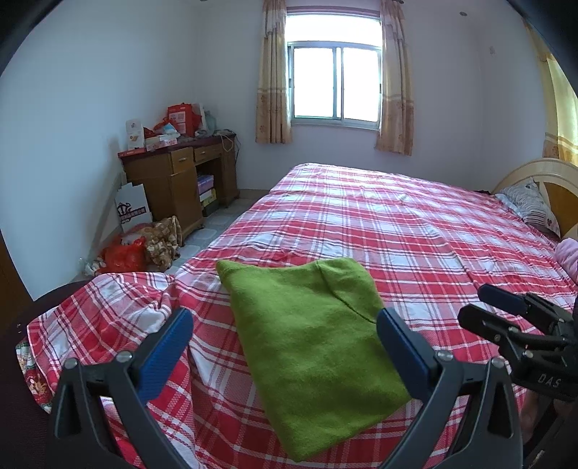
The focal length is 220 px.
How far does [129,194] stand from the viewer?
142.0cm

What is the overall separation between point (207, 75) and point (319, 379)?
9.439ft

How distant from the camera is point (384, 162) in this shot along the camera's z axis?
2.04 meters

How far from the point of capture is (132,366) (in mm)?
61

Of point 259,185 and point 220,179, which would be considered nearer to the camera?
point 220,179

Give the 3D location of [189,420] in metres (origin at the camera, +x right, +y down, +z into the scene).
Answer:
(-0.100, 0.187, 0.167)

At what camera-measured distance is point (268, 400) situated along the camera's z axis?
0.19 m

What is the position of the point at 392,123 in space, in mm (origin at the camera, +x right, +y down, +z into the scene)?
(1096, -1227, 1753)

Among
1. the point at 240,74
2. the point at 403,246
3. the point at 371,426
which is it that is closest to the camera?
the point at 371,426

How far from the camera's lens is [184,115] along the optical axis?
1.72 m

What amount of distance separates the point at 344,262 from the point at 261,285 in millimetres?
144

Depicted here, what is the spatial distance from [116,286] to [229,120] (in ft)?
7.81

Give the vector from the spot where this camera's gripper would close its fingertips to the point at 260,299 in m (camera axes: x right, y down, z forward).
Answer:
(-0.030, 0.038, 0.162)

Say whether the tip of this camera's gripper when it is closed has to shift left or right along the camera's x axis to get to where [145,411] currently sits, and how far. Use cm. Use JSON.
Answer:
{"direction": "left", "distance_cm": 4.0}

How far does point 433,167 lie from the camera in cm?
188.0

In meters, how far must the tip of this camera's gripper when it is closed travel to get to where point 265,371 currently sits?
0.14

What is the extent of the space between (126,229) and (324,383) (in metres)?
1.86

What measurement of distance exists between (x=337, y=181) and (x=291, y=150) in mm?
1379

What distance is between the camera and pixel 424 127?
5.624 ft

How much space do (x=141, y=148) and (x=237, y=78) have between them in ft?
4.61

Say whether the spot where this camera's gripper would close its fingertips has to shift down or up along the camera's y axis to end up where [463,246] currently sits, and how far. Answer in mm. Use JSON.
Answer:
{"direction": "up", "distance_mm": 36}

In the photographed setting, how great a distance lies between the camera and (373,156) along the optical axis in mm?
2049

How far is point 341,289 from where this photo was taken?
31.9cm

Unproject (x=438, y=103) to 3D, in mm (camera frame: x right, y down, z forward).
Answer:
(1645, -1510, 1527)

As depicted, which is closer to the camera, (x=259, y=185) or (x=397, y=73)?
(x=397, y=73)

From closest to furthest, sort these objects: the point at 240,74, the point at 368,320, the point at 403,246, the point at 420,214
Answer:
1. the point at 368,320
2. the point at 403,246
3. the point at 420,214
4. the point at 240,74

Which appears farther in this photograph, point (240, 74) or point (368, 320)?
point (240, 74)
